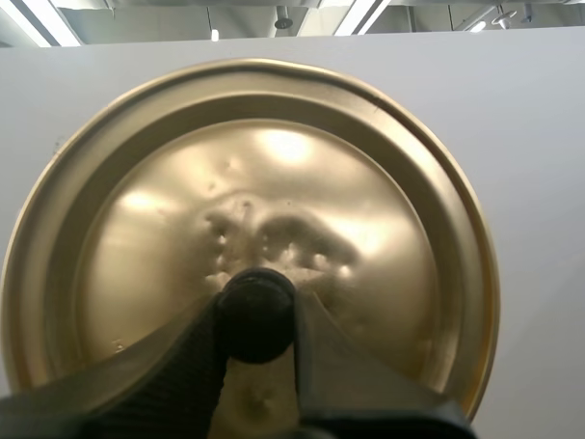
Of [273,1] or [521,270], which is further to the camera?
[273,1]

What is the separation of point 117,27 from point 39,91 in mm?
2587

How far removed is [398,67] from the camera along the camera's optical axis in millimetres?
444

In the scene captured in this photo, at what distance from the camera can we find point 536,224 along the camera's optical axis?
1.578 feet

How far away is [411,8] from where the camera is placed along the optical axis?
3509 millimetres

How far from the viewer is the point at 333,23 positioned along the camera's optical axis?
8.938ft

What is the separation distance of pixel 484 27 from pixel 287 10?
188.4 centimetres

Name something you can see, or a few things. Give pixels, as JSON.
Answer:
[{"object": "lid", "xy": [275, 157]}]

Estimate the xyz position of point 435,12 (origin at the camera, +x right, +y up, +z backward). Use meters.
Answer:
(1.358, 1.975, -3.481)

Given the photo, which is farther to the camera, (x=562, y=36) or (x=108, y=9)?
(x=108, y=9)

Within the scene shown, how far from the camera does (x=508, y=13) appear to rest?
3.05m

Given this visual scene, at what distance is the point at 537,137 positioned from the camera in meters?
0.48

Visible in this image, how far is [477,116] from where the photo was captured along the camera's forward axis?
463 millimetres

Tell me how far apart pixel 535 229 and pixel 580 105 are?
18.3 cm

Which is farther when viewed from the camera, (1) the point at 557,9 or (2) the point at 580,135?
(1) the point at 557,9

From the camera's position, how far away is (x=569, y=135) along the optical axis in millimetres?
490

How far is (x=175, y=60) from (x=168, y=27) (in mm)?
2589

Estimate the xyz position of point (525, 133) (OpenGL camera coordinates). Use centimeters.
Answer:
(30.4, 11.2, -47.7)
